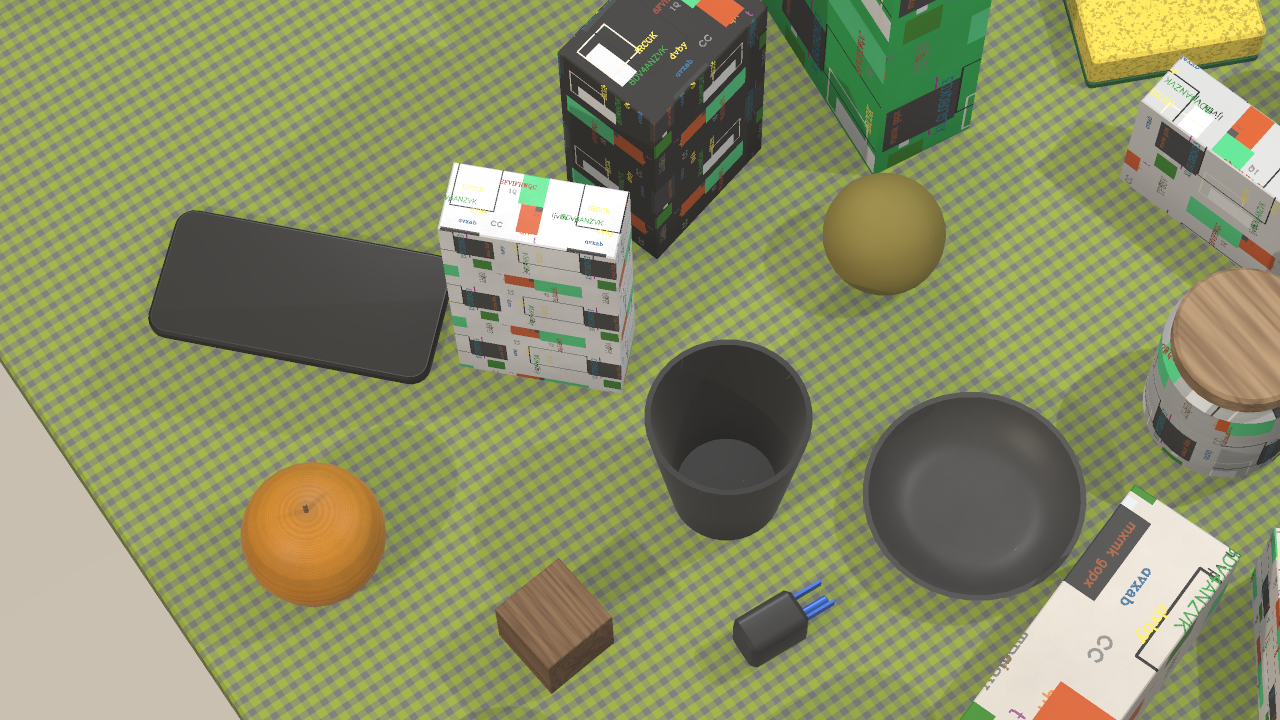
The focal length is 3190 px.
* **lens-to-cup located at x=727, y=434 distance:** 5.6 feet.
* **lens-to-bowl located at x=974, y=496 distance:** 5.6 feet.
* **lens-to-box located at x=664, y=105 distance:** 5.3 feet.
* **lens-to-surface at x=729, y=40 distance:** 5.4 feet.
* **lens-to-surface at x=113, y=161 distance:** 5.9 feet.
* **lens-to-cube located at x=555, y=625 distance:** 5.4 feet.
